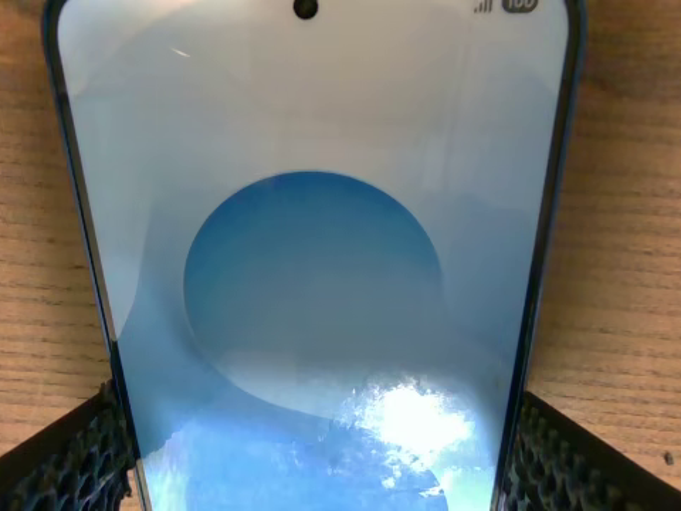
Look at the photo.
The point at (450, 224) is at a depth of 7.5 centimetres.
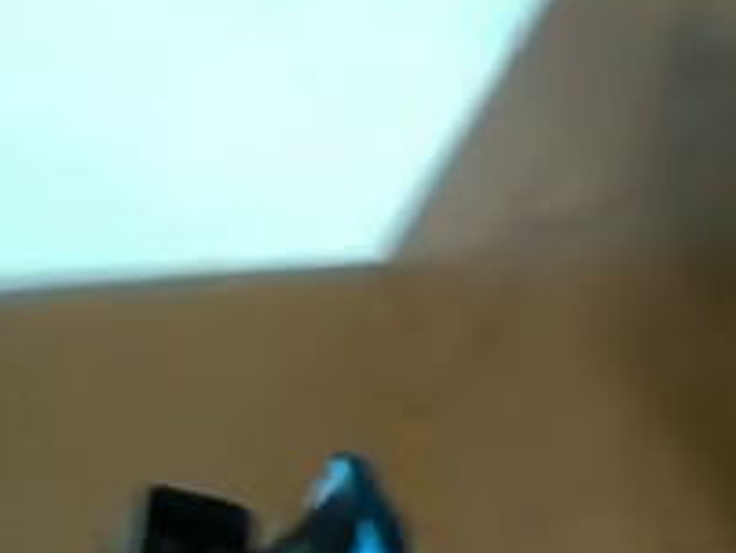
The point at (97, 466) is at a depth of 88.9 centimetres.
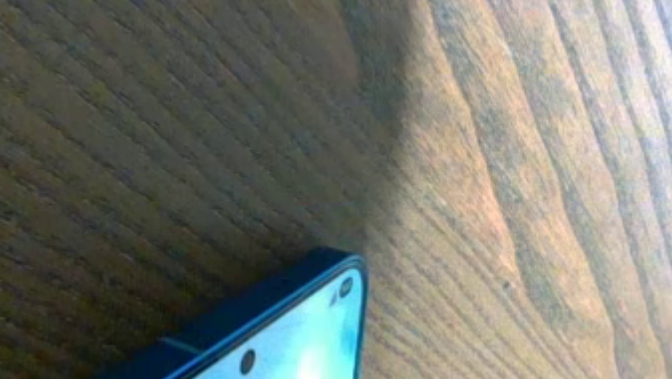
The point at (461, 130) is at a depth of 13.0 centimetres.
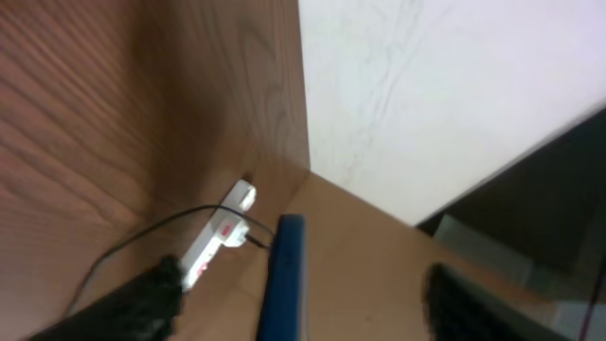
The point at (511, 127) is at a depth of 39.0 centimetres.
